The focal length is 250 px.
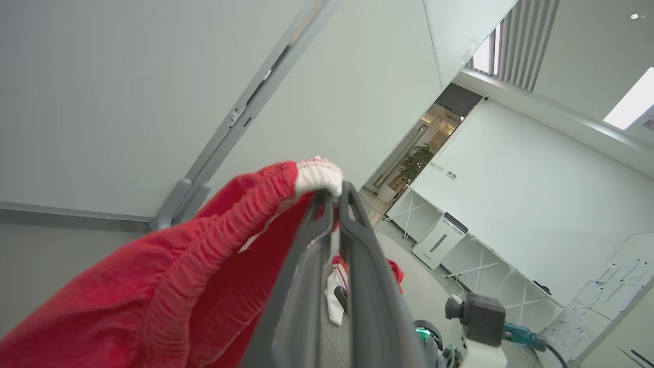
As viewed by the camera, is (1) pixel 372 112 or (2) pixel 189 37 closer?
(2) pixel 189 37

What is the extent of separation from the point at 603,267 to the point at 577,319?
0.79 m

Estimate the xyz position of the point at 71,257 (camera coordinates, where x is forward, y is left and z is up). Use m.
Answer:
(0.566, 0.611, -0.193)

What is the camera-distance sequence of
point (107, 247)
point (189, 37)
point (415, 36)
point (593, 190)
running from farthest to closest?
1. point (593, 190)
2. point (415, 36)
3. point (107, 247)
4. point (189, 37)

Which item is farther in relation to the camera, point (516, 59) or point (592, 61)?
point (516, 59)

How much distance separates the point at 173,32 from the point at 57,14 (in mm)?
186

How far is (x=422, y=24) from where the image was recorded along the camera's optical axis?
3.295 feet

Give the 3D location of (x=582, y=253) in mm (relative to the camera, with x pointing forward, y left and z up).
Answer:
(2787, -2980, -895)

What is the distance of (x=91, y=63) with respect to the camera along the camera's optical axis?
45.5 cm

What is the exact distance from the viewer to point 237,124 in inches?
29.47

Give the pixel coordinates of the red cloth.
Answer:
[168, 286]

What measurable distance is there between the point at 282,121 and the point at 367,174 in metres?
0.76

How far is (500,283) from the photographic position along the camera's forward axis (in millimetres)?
3135

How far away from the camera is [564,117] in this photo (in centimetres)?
317.1

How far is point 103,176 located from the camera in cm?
58.9

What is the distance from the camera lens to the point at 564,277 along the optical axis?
2808 millimetres

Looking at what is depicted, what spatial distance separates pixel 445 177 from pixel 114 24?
4.15 meters

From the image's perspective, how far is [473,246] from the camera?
3421mm
